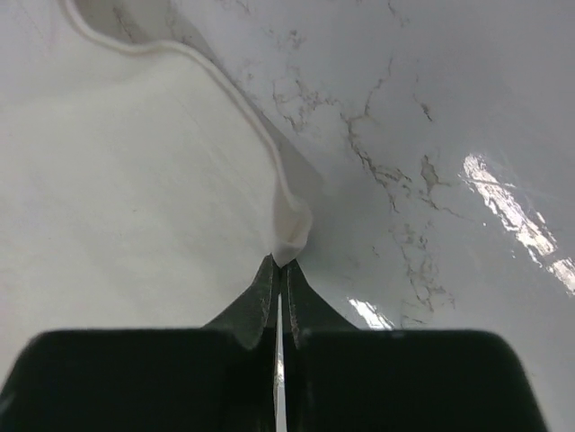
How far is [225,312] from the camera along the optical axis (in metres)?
0.09

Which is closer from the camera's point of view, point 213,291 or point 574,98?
point 574,98

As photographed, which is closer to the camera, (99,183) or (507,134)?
(507,134)

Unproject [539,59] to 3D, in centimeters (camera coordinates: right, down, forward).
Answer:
(7.8, -4.8, 10.7)

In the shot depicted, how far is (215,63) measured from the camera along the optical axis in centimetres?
14.2

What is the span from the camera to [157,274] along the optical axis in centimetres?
18.2

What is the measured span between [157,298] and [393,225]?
0.417 ft

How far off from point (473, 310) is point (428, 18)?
4.13 inches

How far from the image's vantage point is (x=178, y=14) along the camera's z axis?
0.14 meters

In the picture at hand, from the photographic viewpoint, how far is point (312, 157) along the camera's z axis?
13.9 cm

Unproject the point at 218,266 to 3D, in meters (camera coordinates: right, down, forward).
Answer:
(-0.032, 0.024, 0.167)

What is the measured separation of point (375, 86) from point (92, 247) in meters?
0.17

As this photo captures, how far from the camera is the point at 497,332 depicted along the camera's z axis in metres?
0.13

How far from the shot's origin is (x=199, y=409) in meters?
0.03

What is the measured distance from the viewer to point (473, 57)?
0.11m

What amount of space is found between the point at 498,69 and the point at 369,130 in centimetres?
4.4

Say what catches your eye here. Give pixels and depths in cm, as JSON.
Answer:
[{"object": "hem", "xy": [289, 224], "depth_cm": 14.7}]

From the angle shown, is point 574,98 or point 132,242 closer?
point 574,98
